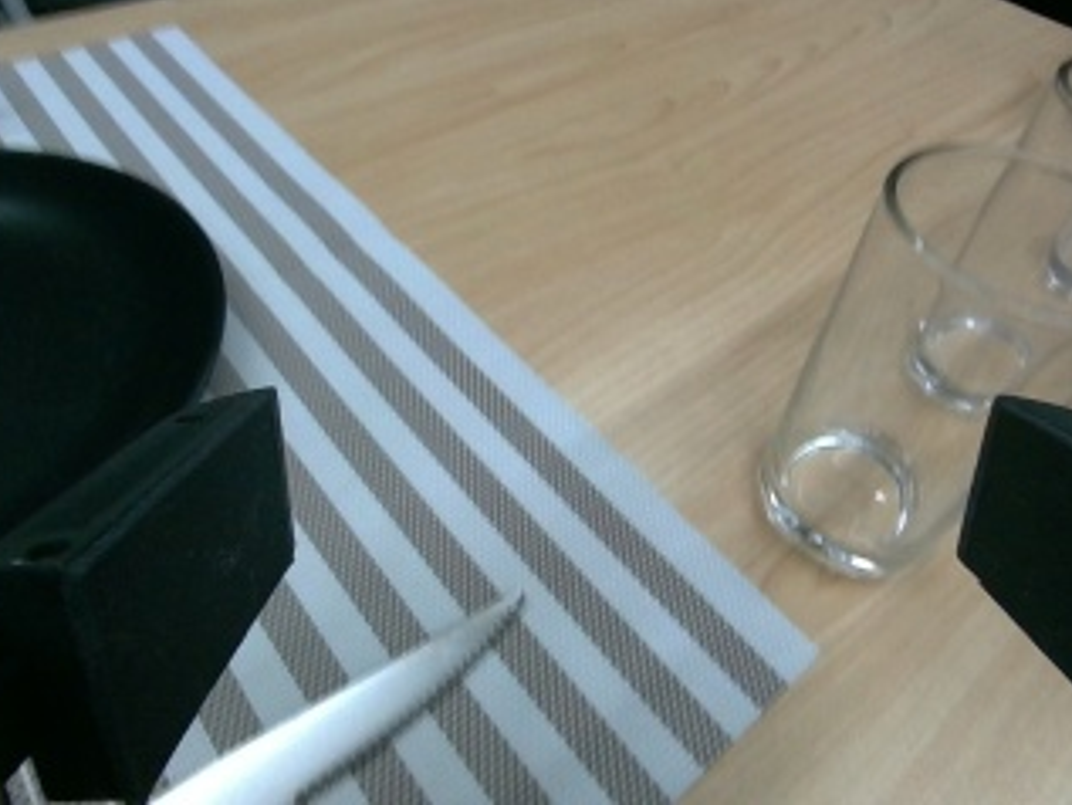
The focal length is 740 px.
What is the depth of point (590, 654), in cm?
20.0
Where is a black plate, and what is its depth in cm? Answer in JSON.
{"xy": [32, 285], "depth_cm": 25.9}
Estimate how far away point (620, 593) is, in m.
0.21
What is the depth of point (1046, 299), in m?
0.19
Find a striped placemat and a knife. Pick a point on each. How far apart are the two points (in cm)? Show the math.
Striped placemat: pixel (471, 498), depth: about 22.9 cm
Knife: pixel (285, 762), depth: about 17.4 cm
Difference across the image: about 6.7 cm
Depth difference = 22.9 - 17.4 = 5.5 cm
Straight-line distance = sqrt(difference across the image^2 + depth difference^2) = sqrt(6.7^2 + 5.5^2) = 8.7 cm
